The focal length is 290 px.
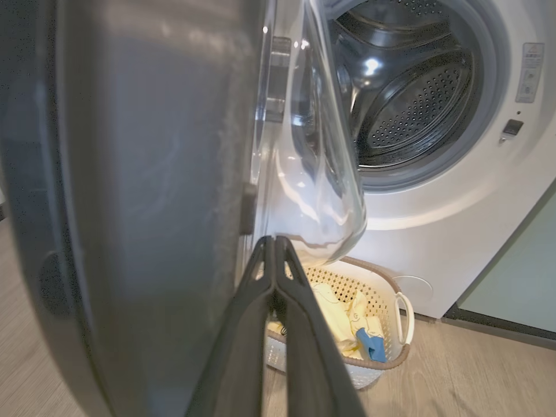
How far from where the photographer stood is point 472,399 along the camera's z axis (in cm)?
55.8

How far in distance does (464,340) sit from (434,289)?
17.1cm

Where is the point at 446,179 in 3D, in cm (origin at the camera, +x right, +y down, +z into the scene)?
(29.0, -4.9, 48.9)

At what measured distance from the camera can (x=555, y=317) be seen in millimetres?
593

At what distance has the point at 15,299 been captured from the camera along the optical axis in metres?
0.61

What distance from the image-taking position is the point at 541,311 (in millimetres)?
591

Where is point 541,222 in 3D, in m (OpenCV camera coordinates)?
(0.450, 0.024, 0.474)

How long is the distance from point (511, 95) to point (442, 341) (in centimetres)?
53.8

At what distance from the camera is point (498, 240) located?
1.686 feet

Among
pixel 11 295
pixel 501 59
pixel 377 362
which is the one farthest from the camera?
pixel 11 295

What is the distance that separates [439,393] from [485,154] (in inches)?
18.31

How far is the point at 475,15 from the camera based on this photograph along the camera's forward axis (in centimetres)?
35.1

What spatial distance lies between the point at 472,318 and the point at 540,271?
0.638 ft

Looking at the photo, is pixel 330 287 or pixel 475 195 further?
pixel 330 287

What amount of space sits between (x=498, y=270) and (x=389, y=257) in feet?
0.68

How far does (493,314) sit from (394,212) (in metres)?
0.35

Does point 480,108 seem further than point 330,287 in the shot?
No

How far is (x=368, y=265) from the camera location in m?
0.61

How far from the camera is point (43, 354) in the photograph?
53.5cm

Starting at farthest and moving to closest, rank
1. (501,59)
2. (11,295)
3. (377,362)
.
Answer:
(11,295)
(377,362)
(501,59)

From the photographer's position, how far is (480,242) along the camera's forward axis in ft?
1.72

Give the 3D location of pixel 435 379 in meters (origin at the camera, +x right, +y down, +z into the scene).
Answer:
(0.322, 0.350, 0.580)
